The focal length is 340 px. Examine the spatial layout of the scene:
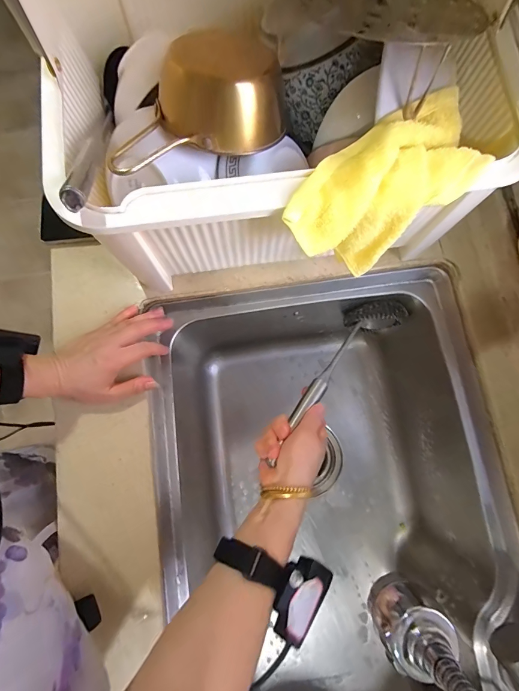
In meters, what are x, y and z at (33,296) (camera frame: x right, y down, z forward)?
(-0.962, -0.206, 1.431)

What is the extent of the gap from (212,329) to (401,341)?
35.8cm

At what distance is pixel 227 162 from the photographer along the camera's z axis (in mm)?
314

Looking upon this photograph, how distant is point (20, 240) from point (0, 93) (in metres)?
0.585

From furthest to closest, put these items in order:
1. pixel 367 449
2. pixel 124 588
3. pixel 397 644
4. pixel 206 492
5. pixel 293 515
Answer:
1. pixel 367 449
2. pixel 206 492
3. pixel 124 588
4. pixel 293 515
5. pixel 397 644

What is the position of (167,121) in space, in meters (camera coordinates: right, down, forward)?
(-0.083, -0.201, 0.304)

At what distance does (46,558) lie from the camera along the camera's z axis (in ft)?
0.828

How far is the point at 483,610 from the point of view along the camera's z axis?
0.402 meters

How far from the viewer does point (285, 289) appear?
46.5 centimetres

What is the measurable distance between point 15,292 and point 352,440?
1500 mm

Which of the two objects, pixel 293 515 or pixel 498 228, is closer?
pixel 293 515

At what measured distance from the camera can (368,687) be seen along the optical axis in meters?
0.561

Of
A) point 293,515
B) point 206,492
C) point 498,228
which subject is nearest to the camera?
point 293,515

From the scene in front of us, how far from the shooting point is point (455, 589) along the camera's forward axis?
1.479 feet

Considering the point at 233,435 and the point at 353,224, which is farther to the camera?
the point at 233,435

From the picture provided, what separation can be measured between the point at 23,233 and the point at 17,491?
1.486 metres

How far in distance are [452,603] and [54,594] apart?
48.7cm

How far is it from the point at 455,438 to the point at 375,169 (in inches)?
19.19

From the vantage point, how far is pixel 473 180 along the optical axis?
0.896ft

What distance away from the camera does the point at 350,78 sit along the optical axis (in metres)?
0.315

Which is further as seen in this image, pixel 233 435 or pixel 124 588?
pixel 233 435

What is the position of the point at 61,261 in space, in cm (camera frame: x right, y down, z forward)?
(-26.1, -11.1, 44.4)

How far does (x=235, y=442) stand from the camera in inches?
25.92
